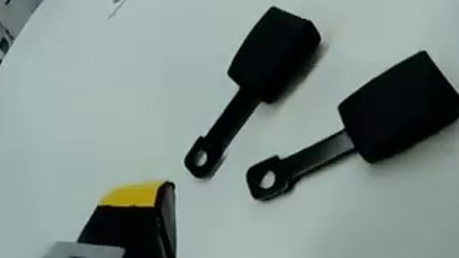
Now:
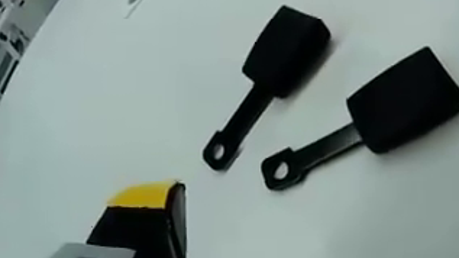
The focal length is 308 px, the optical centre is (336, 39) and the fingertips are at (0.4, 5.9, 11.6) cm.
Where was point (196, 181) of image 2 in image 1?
[179, 188]
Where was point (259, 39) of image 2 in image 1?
[246, 41]
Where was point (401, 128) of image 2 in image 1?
[395, 135]
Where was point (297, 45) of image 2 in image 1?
[286, 48]
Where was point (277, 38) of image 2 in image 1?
[265, 40]
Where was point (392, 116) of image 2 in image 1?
[386, 123]
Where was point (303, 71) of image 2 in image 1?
[291, 75]
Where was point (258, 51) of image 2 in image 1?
[245, 53]
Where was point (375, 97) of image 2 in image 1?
[368, 103]
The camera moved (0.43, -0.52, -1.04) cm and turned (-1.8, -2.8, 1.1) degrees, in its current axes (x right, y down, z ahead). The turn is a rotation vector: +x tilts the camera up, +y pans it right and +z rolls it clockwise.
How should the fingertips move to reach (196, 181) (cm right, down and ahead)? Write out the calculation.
Match in image 1: (179, 188)
Lens distortion: too large to triangulate
Estimated depth: about 23.3 cm
Right of the camera: about -12.6 cm
Down from the camera: about 12.8 cm
Offset = (right, down, depth) - fingertips = (-12.6, 12.8, 23.3) - (0.4, 5.9, 11.6) = (-13.0, 6.9, 11.7) cm
Is that point where the fingertips would close? no
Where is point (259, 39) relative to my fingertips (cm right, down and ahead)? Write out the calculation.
Match in image 1: (246, 41)
Lens distortion: small
With the camera's turn undone = (246, 41) rotated by (1.8, 2.8, -1.1) degrees = (262, 33)
Parallax in y = 33 - 39 = -6 px, too small to triangulate
Estimated depth: about 26.9 cm
Right of the camera: about -6.9 cm
Down from the camera: about 0.1 cm
Offset = (right, down, depth) - fingertips = (-6.9, 0.1, 26.9) - (0.4, 5.9, 11.6) = (-7.3, -5.8, 15.3) cm
Is that point where the fingertips would close? no
